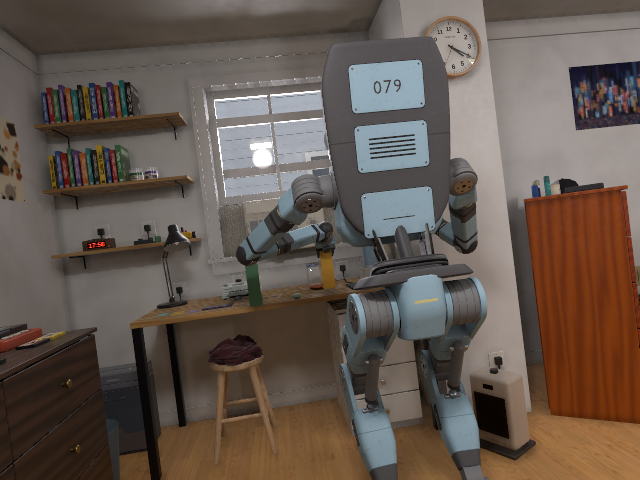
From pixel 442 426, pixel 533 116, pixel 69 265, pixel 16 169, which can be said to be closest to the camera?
pixel 442 426

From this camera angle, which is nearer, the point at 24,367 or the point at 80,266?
the point at 24,367

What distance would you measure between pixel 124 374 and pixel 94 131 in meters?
1.414

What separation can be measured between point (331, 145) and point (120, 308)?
1861 millimetres

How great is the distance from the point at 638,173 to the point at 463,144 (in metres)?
1.684

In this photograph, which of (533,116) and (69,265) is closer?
(69,265)

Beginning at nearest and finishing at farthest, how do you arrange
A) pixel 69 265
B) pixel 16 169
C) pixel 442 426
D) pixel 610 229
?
pixel 442 426 → pixel 610 229 → pixel 16 169 → pixel 69 265

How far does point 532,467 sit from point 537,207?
3.835ft

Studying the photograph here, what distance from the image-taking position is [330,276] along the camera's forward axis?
6.768 ft

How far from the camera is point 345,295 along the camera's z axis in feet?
6.732

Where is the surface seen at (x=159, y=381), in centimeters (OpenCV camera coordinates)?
(-98.6, 86.9, 256.7)

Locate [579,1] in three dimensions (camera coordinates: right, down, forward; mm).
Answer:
(1655, -1521, 2664)

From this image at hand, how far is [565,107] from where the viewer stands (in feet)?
9.373

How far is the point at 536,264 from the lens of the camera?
2.093 meters

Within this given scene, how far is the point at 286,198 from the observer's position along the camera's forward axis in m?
1.522

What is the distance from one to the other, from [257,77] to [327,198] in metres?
1.505

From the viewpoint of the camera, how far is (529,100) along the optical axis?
2829 millimetres

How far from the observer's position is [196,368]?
2.591 meters

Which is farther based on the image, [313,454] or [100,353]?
[100,353]

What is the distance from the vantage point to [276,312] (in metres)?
2.644

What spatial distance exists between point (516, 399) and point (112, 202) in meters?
2.415

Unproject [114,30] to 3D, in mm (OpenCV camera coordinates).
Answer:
(-1144, -1167, 2327)

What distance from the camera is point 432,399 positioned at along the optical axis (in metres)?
1.636
